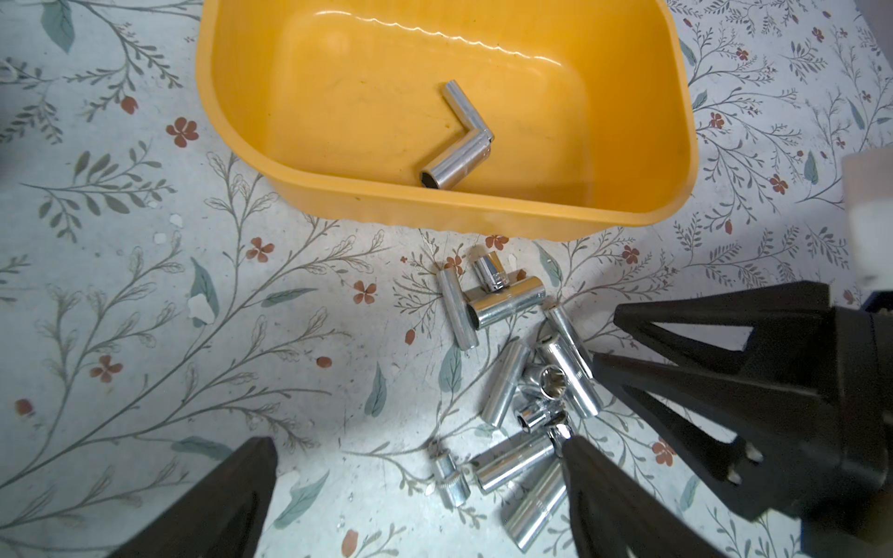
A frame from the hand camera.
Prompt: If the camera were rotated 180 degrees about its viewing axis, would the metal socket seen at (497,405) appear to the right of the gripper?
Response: No.

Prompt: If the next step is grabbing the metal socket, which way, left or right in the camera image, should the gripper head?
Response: Right.

